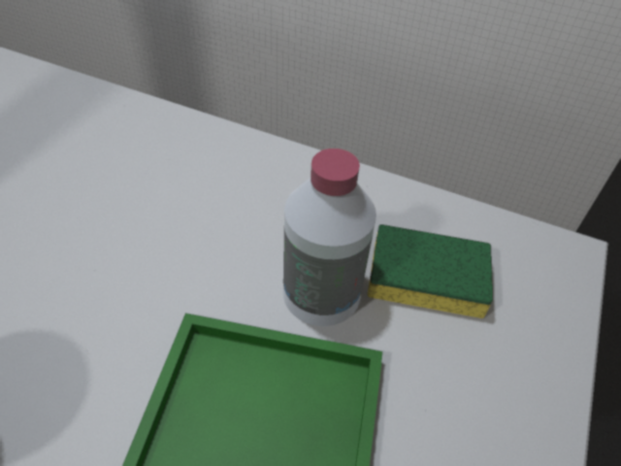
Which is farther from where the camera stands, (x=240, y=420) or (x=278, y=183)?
(x=278, y=183)

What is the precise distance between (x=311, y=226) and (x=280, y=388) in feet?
0.388

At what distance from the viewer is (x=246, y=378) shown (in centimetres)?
38.5

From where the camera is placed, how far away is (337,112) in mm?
717

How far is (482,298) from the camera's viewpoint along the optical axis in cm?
41.3

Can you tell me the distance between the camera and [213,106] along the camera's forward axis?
802mm

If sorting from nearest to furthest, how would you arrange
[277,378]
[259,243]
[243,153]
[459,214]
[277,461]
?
[277,461] < [277,378] < [259,243] < [459,214] < [243,153]

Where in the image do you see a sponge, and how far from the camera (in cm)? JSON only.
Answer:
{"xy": [432, 271], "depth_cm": 42.8}

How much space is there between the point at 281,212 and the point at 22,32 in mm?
634

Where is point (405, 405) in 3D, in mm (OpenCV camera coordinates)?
(65, 119, 380)

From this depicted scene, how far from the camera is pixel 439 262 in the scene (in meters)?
0.434

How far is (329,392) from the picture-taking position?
0.381m

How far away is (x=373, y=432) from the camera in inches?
13.87

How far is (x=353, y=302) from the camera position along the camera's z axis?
413 mm

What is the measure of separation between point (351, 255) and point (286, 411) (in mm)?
114

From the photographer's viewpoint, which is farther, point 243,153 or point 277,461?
point 243,153

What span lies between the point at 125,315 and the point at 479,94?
1.455 ft

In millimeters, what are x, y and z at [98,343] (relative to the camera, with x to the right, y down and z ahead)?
(-154, 80, 401)
